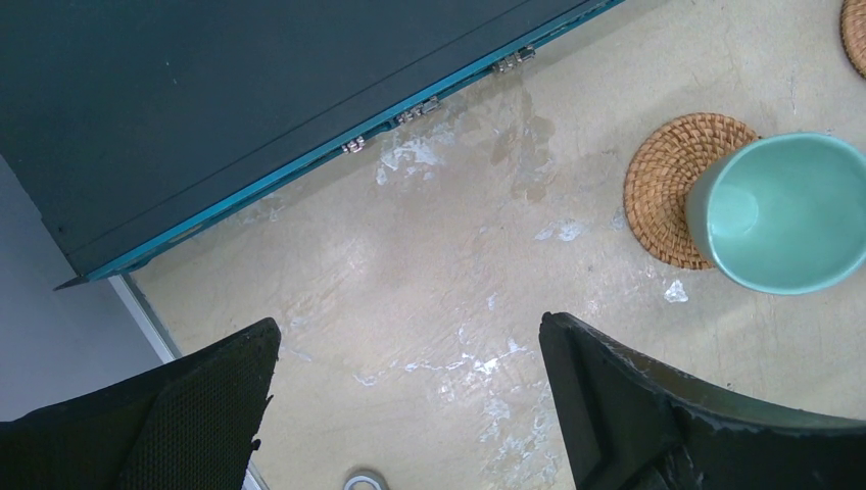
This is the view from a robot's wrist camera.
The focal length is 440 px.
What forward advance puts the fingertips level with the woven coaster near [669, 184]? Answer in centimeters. 15.3 centimeters in the pointing direction.
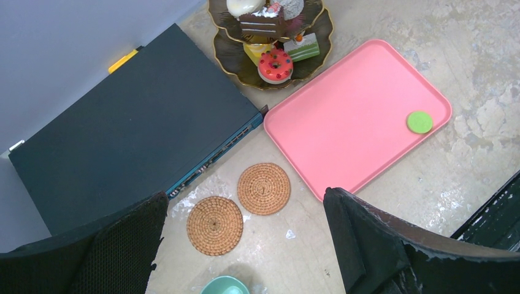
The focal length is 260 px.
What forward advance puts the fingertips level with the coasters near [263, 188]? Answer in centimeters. 19.8 centimeters in the pointing direction.
